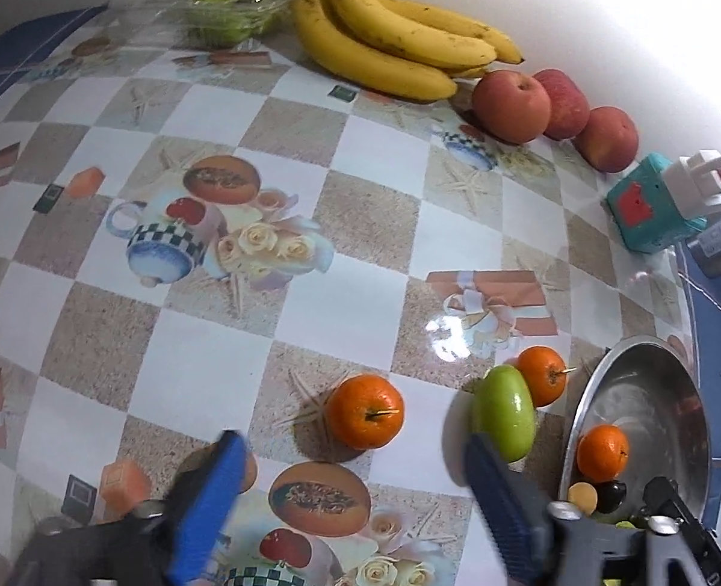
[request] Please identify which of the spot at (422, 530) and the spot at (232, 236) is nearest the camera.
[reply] The spot at (422, 530) is nearer.
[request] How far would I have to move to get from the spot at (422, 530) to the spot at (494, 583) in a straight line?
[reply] About 2.6 in.
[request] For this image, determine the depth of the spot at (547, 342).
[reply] 9.1 in.
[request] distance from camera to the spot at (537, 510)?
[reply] I'd estimate 2.7 in.
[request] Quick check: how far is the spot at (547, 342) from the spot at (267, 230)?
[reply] I get 7.8 in.
